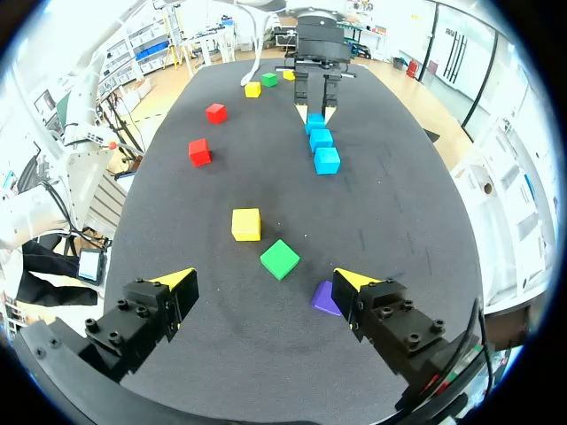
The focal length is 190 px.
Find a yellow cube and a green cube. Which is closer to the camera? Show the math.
Yellow cube: pixel (244, 219), depth ≈ 21.0 cm
Green cube: pixel (280, 258), depth ≈ 18.8 cm
Comparison: 18.8 < 21.0
Closer: green cube
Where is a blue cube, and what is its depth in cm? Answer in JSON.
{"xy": [328, 159], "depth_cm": 25.1}
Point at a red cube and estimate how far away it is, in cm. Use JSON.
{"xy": [199, 154], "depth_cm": 27.5}
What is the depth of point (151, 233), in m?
0.24
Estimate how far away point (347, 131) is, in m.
0.33
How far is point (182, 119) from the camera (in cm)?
37.4
